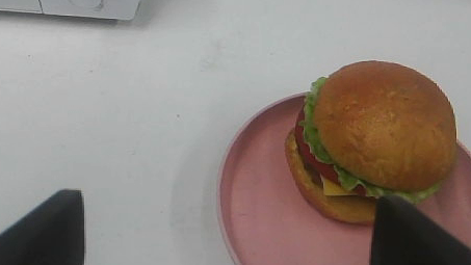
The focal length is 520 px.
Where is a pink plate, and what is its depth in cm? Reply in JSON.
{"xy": [265, 249], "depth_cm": 36.8}
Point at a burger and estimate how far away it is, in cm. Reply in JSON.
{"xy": [374, 142], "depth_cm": 33.6}
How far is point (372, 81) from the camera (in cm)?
35.4
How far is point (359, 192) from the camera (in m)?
0.35
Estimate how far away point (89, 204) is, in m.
0.40
